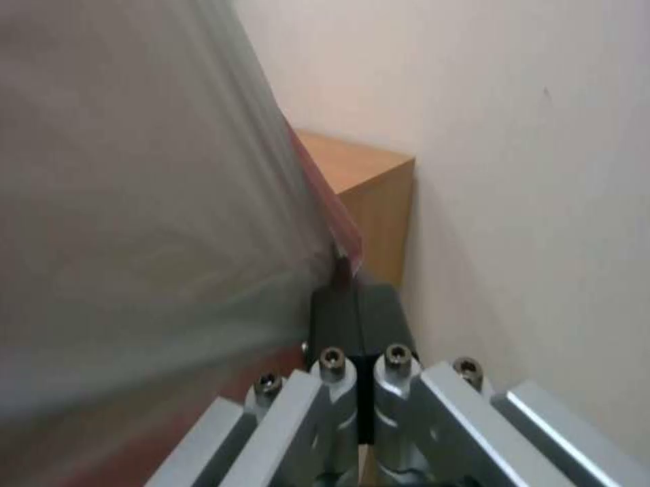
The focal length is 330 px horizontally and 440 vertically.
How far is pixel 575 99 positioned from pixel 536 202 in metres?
0.118

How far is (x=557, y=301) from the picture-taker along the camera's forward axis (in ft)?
1.704

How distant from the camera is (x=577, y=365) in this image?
1.718 ft

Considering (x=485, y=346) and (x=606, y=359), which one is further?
(x=485, y=346)

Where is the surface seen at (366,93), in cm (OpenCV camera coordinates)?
(7.8, -21.1, 61.4)

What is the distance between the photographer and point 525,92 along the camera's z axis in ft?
1.589

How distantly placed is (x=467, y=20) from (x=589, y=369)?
45.5 cm

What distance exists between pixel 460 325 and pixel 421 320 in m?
0.075

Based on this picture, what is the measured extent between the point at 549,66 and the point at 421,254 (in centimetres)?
29.5

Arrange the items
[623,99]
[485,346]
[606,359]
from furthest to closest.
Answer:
[485,346] → [606,359] → [623,99]

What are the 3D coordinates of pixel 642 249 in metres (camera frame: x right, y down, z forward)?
(0.440, 0.006, 0.450)

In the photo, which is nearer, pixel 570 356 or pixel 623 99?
pixel 623 99

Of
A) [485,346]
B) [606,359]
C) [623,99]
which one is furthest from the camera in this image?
[485,346]

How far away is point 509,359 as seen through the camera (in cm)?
58.0

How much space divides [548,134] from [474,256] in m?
0.179

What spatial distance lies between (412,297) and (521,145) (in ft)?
0.913

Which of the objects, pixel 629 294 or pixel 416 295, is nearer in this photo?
pixel 629 294

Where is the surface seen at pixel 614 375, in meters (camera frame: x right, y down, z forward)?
(0.445, 0.152, 0.499)

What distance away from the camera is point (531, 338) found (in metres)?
0.553

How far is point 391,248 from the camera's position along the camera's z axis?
56.4 cm

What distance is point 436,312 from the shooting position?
63.5 centimetres

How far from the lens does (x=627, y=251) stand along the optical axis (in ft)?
1.507

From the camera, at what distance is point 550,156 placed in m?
0.484
